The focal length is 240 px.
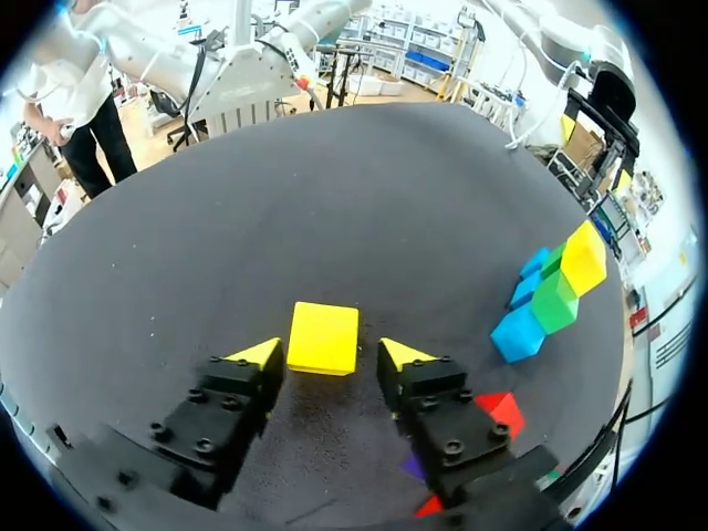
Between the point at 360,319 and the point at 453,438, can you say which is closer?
the point at 453,438

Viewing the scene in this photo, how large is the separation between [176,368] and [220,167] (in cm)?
18.2

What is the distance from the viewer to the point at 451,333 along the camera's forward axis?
139mm

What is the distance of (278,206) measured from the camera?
0.583ft

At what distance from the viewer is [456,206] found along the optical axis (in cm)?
21.3

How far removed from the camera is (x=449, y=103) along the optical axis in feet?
1.522

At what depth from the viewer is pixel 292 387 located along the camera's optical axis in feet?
0.362

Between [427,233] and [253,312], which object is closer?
[253,312]

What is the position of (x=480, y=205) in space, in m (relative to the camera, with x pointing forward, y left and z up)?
(0.223, -0.159, 0.059)

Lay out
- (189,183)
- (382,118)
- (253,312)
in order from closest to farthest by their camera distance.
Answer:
(253,312)
(189,183)
(382,118)

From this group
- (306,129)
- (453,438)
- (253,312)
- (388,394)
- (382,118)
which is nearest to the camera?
(453,438)

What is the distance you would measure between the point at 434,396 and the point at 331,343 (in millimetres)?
50

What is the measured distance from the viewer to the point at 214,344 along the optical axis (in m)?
0.115

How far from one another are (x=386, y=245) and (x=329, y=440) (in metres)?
0.137

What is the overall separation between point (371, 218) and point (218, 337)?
14.0 centimetres

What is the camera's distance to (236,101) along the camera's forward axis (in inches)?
16.04

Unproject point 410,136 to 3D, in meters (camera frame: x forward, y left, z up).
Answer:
(0.284, -0.101, 0.169)

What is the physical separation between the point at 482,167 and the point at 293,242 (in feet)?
0.976

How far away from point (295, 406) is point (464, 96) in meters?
4.513

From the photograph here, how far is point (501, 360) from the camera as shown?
130 millimetres

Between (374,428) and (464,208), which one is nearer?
(374,428)

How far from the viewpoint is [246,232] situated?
16.0cm

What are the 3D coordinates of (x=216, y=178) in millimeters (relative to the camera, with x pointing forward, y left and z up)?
(187, 113, 73)
